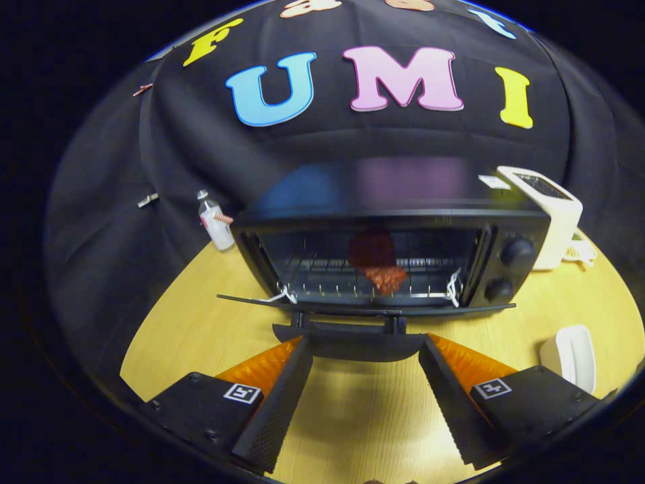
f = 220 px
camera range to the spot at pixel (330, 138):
61.5cm.
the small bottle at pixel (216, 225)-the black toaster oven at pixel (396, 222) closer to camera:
The black toaster oven.
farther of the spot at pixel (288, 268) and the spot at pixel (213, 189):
The spot at pixel (213, 189).
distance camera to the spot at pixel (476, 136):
50.3cm.
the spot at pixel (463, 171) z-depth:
23.6cm.
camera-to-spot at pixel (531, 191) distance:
22.8cm.
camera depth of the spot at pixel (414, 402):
16.6cm.
